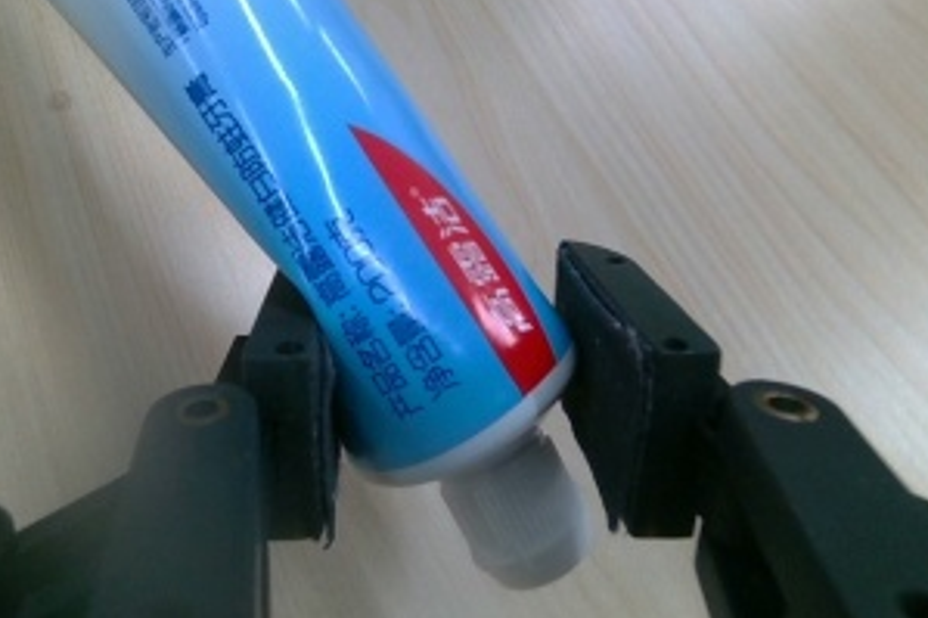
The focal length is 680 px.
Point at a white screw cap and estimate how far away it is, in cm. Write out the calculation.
Pixel: (522, 504)
Edges: (496, 465), (553, 579)
Apparent span = sqrt((553 - 496)^2 + (579 - 465)^2) = 127 px
Real span ≈ 1.6 cm
Depth = focal length * real span / apparent span = 680 * 1.6 / 127 = 8.6 cm
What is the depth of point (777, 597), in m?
0.063
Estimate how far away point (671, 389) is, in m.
0.075
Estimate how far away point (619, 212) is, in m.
0.204
